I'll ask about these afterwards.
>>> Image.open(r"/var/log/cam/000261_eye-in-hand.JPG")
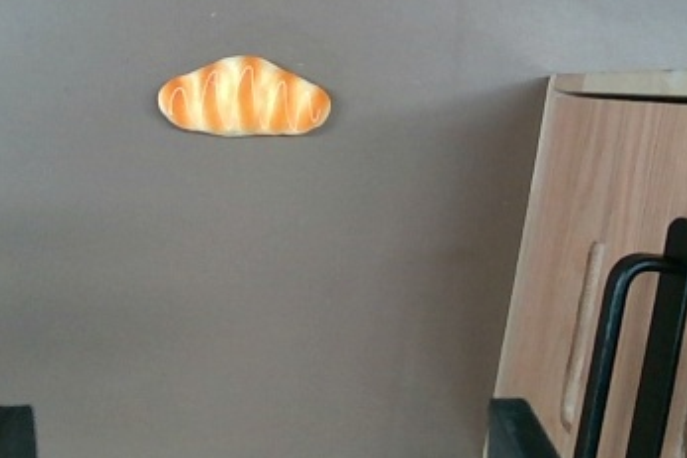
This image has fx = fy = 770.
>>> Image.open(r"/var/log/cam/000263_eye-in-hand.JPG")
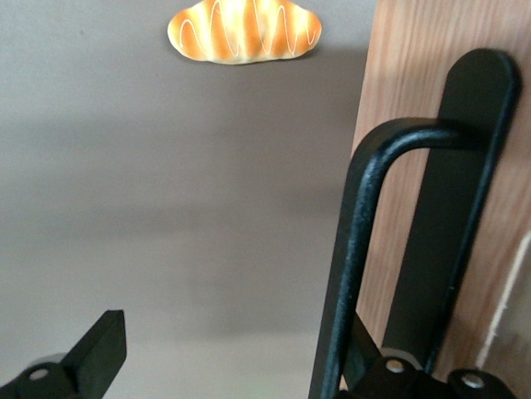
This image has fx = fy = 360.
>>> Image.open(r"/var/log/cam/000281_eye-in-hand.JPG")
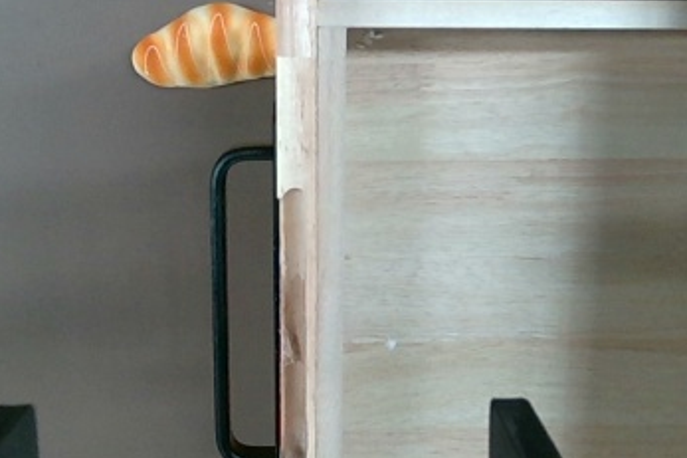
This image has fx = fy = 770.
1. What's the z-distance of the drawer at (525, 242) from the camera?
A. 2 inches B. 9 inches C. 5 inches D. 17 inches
D.
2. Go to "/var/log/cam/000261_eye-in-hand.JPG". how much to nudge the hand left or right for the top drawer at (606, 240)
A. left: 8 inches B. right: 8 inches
B.
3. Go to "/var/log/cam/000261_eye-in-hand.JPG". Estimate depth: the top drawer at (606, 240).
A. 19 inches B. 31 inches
A.
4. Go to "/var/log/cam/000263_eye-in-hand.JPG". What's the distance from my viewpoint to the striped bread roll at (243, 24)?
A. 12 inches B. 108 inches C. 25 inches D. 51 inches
A.
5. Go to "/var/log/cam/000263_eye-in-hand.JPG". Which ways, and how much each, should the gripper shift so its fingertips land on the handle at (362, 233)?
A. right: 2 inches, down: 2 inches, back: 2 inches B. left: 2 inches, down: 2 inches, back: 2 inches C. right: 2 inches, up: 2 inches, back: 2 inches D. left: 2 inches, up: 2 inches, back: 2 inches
C.
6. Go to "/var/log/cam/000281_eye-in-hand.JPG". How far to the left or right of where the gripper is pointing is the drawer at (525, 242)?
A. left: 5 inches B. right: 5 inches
B.
